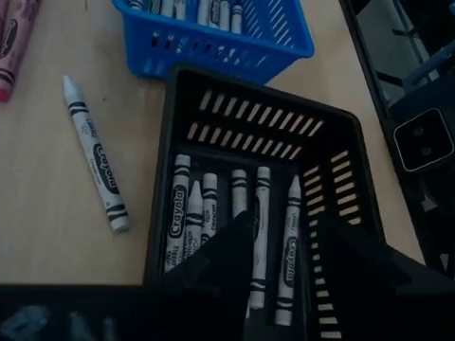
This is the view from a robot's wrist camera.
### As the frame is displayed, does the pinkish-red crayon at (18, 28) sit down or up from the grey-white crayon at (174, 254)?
up

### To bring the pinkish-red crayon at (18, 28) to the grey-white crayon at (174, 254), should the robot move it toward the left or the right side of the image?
right

